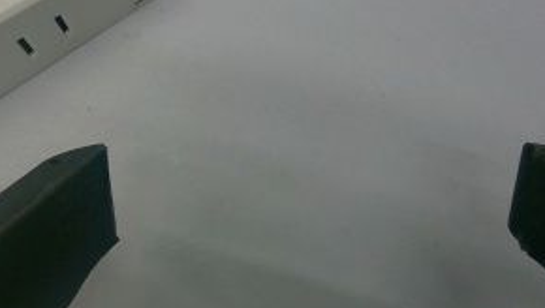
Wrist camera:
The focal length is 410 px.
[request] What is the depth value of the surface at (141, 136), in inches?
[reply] 4.9
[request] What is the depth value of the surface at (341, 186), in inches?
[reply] 4.7
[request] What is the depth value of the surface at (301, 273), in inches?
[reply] 4.3
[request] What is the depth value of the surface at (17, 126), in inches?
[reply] 4.9
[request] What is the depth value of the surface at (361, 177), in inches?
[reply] 4.7
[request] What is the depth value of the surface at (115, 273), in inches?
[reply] 4.3
